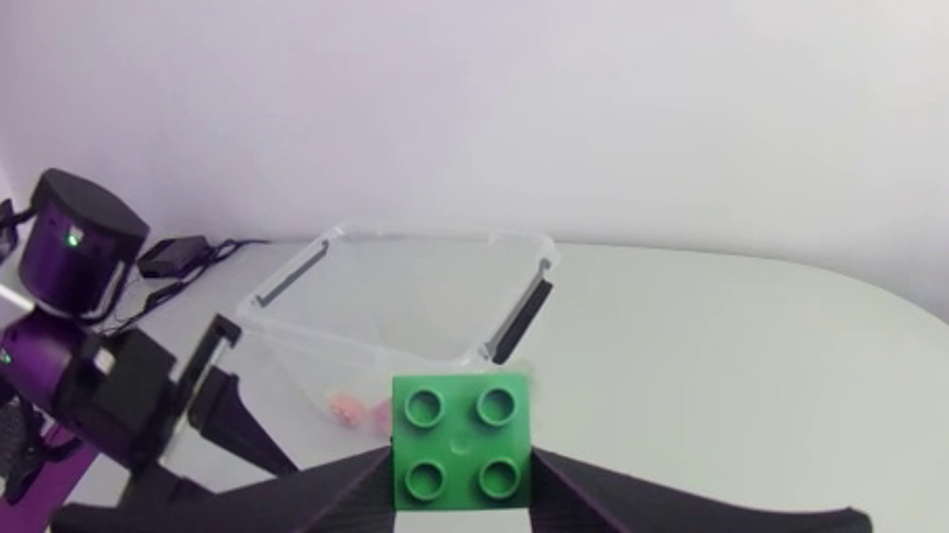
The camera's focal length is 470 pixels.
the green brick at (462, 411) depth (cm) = 11.0
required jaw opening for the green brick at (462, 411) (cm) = 3.2
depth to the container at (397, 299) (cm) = 56.8
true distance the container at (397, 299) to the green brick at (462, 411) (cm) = 47.0
